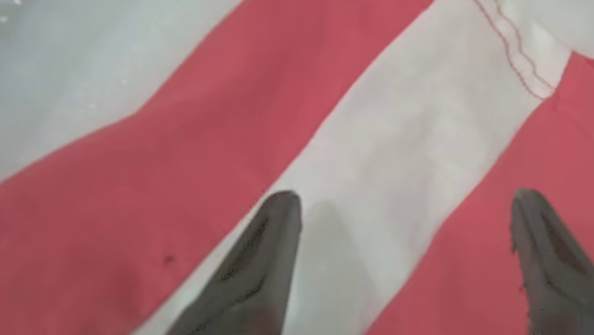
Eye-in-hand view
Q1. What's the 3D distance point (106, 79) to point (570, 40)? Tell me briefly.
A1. approx 13.4 cm

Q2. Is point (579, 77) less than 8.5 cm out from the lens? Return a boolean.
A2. False

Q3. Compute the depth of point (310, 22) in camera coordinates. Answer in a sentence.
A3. That's 14.9 cm.

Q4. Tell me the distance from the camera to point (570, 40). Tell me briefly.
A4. About 15.1 cm from the camera.

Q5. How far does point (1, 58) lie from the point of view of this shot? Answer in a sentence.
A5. It's roughly 14.0 cm from the lens.

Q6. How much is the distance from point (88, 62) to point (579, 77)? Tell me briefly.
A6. Close to 14.0 cm.

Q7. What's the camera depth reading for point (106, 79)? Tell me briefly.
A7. Estimated at 15.1 cm.

